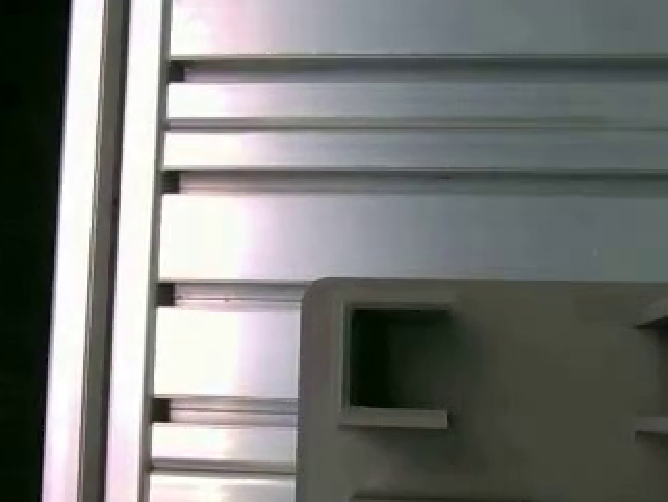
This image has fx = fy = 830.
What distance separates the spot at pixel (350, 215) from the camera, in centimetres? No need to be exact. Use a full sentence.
The distance from the camera to the spot at pixel (350, 215) is 28 centimetres.

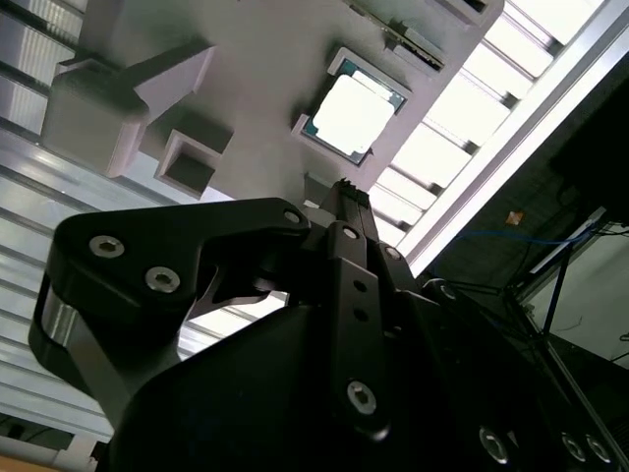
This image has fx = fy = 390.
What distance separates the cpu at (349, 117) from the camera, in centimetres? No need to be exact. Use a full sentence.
The distance from the camera to the cpu at (349, 117) is 25 centimetres.

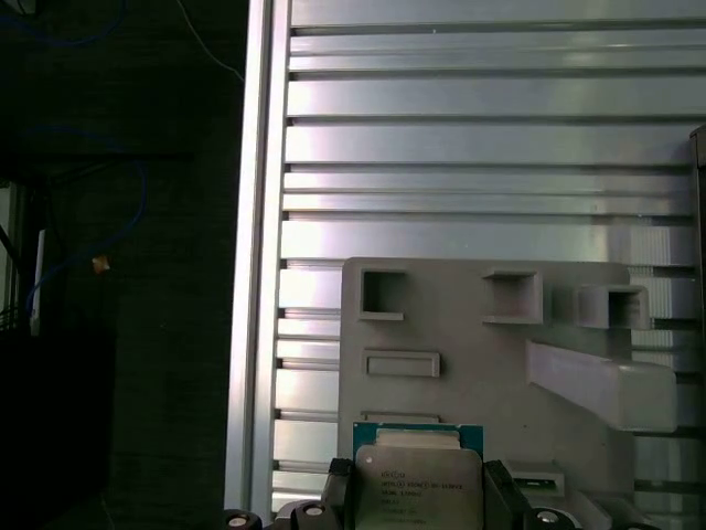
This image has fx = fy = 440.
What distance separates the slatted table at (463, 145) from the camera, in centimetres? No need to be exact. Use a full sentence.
The distance from the camera to the slatted table at (463, 145) is 35 centimetres.

